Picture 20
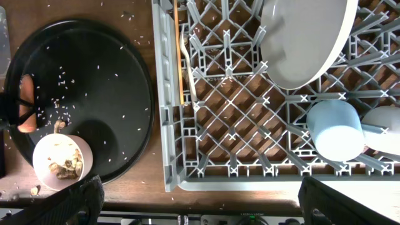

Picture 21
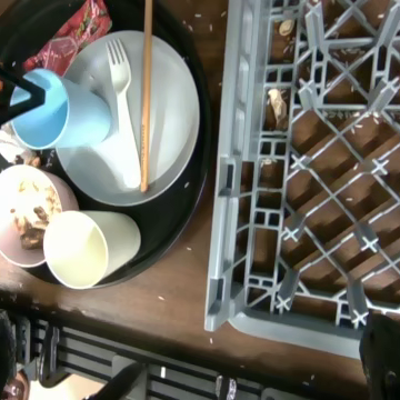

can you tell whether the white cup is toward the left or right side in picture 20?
Right.
